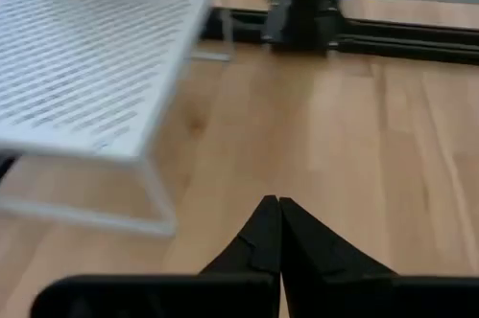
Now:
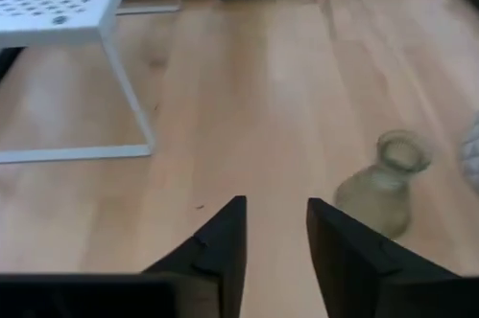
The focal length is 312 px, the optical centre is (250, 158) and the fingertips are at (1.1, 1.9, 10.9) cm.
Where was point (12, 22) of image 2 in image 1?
[51, 138]
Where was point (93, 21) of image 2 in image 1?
[129, 151]
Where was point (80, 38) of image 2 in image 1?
[113, 166]
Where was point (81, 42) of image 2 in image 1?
[114, 168]
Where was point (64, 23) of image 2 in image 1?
[101, 149]
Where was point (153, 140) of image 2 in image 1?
[175, 222]
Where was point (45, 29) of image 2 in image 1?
[81, 154]
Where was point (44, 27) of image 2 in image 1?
[81, 150]
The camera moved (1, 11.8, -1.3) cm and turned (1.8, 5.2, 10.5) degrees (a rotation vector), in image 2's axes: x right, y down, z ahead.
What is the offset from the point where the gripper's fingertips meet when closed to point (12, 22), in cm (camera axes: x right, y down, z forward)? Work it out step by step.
In image 1: (51, 138)
Lens distortion: small
Corrected for the turn = (51, 138) rotated by (-1.8, -5.2, -10.5) degrees = (9, 188)
Parallax in y = 188 − 22 = 166 px
Pixels from centre = 188 − 158 = 30 px
Depth = (focal length × move down − pixels from centre × move ahead) ÷ parallax = (312 × 11.8 − 30 × (-1.3)) ÷ 166 = (3681.6 − (-39)) ÷ 166 = 3720.6 ÷ 166 = 22.4 cm
Right of the camera ≈ -17.3 cm
Down from the camera ≈ -9.9 cm
From the fingertips = (right, down, depth) − fingertips = (-17.3, -9.9, 22.4) − (1.1, 1.9, 10.9) = (-18.4, -11.8, 11.5) cm
Would closing now pinch that exact spot? no
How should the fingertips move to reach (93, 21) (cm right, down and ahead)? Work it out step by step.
In image 1: (129, 151)
Lens distortion: small
Corrected for the turn = (129, 151) rotated by (-1.8, -5.2, -10.5) degrees = (97, 186)
Parallax in y = 186 − 21 = 165 px
Pixels from centre = 186 − 158 = 28 px
Depth = (focal length × move down − pixels from centre × move ahead) ÷ parallax = (312 × 11.8 − 28 × (-1.3)) ÷ 165 = (3681.6 − (-36.4)) ÷ 165 = 3718 ÷ 165 = 22.5 cm
Right of the camera = (x − centre x) × depth ÷ focal length = (93 − 250) × 22.5 ÷ 312 = -11.3 cm
Down from the camera = (y − centre y) × depth ÷ focal length = (21 − 158) × 22.5 ÷ 312 = -9.9 cm
From the fingertips = (right, down, depth) − fingertips = (-11.3, -9.9, 22.5) − (1.1, 1.9, 10.9) = (-12.4, -11.8, 11.6) cm
Would closing now pinch that exact spot? no
